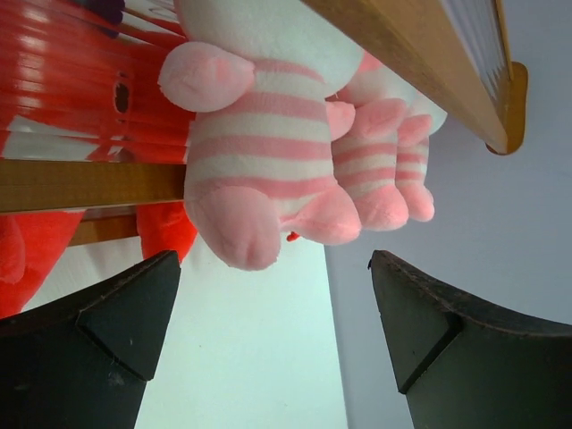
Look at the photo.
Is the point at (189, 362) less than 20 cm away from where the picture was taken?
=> no
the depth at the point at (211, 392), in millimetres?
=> 439 mm
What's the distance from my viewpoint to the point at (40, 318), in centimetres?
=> 7.9 cm
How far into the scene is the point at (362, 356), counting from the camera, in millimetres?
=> 710 mm
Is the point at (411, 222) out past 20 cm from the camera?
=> yes
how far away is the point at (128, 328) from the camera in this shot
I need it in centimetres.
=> 10.4 cm
